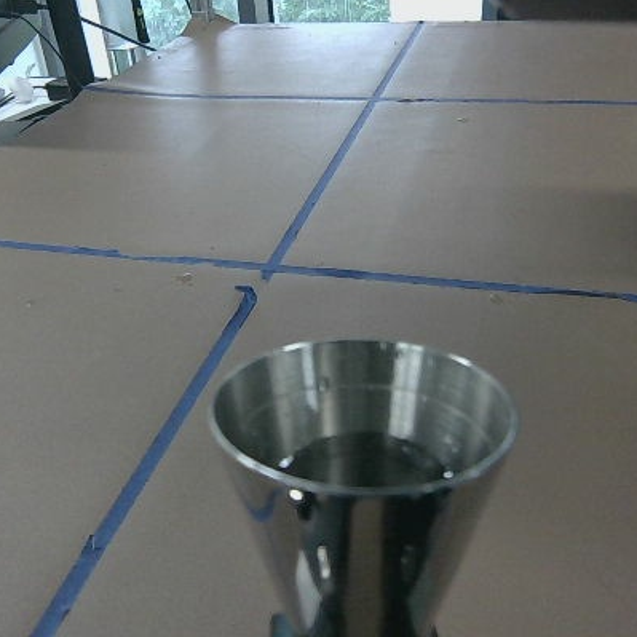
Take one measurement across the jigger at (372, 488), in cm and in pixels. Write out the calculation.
Physical size ≈ 5.7 cm
Edge pixels: (235, 488), (489, 488)
Size in the image = 489 - 235 = 254 px
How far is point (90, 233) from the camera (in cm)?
64.3
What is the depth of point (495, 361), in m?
0.45
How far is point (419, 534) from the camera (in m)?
0.16
